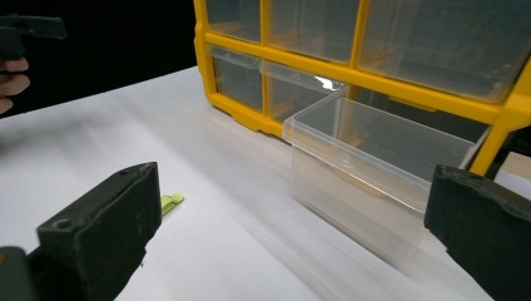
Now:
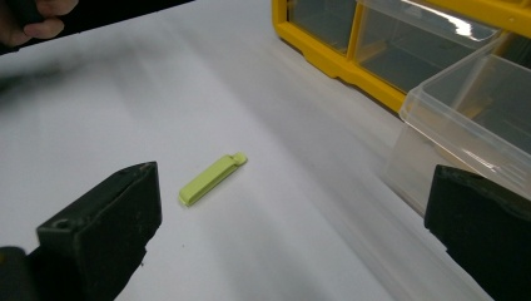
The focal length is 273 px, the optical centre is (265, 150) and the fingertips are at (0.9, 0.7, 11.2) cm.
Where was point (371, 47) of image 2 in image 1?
[281, 105]
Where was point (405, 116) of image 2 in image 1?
[289, 139]
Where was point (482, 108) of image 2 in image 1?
[362, 139]
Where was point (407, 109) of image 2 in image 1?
[289, 134]
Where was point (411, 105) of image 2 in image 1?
[290, 131]
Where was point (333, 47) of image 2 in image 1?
[255, 108]
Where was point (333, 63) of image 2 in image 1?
[254, 119]
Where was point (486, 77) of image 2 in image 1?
[350, 115]
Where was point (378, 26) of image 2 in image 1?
[285, 91]
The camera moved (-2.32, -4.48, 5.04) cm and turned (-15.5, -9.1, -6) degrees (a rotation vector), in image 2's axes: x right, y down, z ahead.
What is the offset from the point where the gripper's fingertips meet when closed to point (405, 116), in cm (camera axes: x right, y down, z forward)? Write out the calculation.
In image 1: (289, 139)
Lens distortion: small
Without the rotation = (289, 139) rotated by (15.5, 9.1, 6) degrees = (341, 66)
Disparity in x = 341 - 405 = -64 px
Pixels from centre = 341 - 265 = 76 px
Depth = (focal length × move right - pixels from centre × move ahead) / disparity = (273 × (-2.32) - 76 × 5.04) / (-64) = (-633.36 - 383.04) / (-64) = -1016.4 / (-64) = 15.9 cm
Right of the camera = (x - centre x) × depth / focal length = (405 - 265) × 15.9 / 273 = 8.2 cm
Down from the camera = (y - centre y) × depth / focal length = (116 - 150) × 15.9 / 273 = -2.0 cm
From the fingertips = (right, down, depth) - fingertips = (8.2, -2.0, 15.9) - (0.9, 0.7, 11.2) = (7.3, -2.7, 4.7) cm
Between the fingers? no
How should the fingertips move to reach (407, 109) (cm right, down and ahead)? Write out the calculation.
In image 1: (289, 134)
Lens distortion: small
Without the rotation = (289, 134) rotated by (15.5, 9.1, 6) degrees = (342, 60)
Disparity in x = 342 - 407 = -65 px
Pixels from centre = 342 - 265 = 77 px
Depth = (focal length × move right - pixels from centre × move ahead) / disparity = (273 × (-2.32) - 77 × 5.04) / (-65) = (-633.36 - 388.08) / (-65) = -1021.44 / (-65) = 15.7 cm
Right of the camera = (x - centre x) × depth / focal length = (407 - 265) × 15.7 / 273 = 8.2 cm
Down from the camera = (y - centre y) × depth / focal length = (109 - 150) × 15.7 / 273 = -2.4 cm
From the fingertips = (right, down, depth) - fingertips = (8.2, -2.4, 15.7) - (0.9, 0.7, 11.2) = (7.3, -3.1, 4.5) cm
Between the fingers? no
